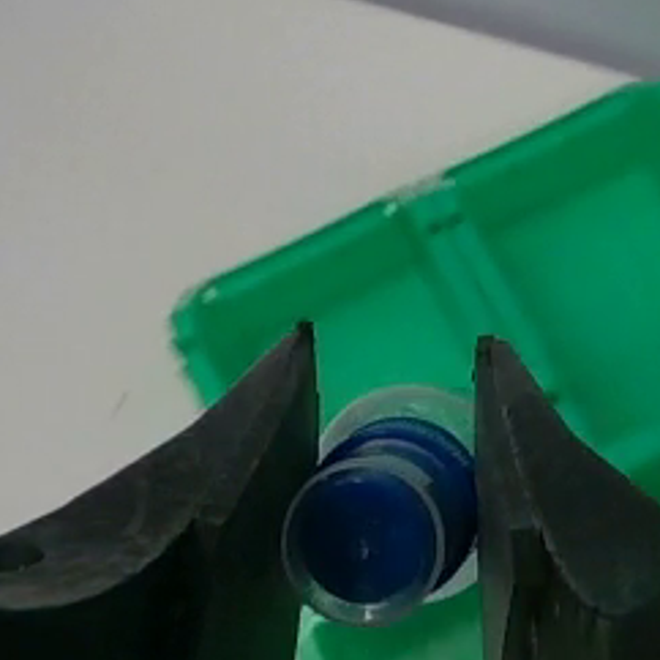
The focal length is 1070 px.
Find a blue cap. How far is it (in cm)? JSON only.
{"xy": [361, 527], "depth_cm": 11.8}
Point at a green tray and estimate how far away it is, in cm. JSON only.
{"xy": [609, 241], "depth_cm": 51.9}
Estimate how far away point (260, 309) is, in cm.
49.9
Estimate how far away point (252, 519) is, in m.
0.097
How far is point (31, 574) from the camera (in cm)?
7.0
